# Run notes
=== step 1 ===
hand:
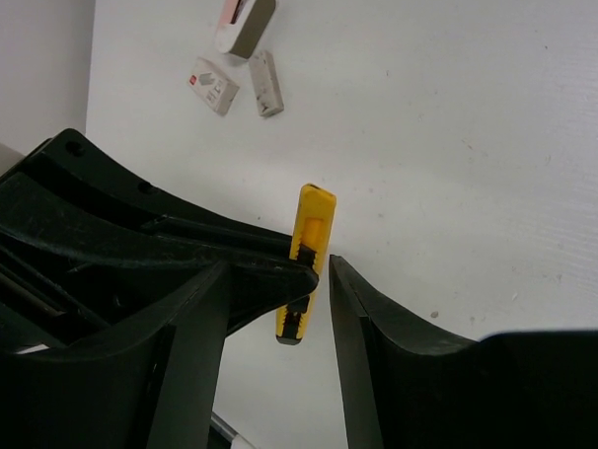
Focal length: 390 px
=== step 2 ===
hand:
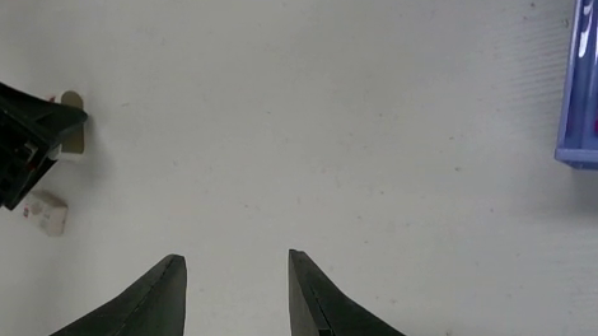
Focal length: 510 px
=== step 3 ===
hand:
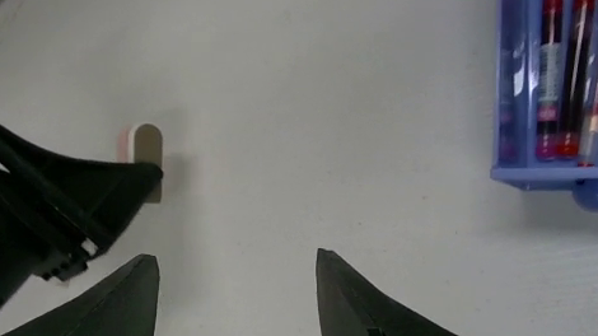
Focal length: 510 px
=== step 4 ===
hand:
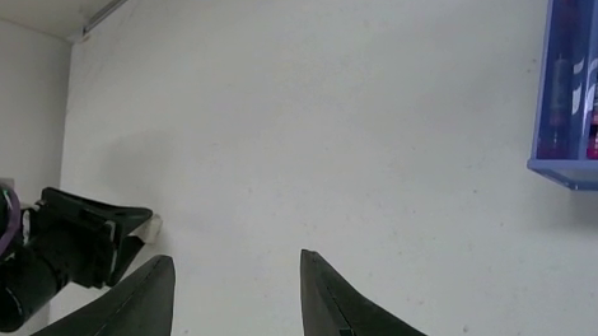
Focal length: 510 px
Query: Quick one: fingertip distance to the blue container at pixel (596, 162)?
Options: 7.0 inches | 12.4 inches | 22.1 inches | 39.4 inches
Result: 7.0 inches
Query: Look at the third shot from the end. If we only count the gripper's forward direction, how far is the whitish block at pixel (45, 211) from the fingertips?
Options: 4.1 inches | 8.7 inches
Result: 8.7 inches
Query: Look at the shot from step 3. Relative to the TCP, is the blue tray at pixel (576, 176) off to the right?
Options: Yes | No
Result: Yes
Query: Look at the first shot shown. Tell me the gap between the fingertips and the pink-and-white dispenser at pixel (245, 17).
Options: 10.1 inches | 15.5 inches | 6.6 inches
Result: 10.1 inches
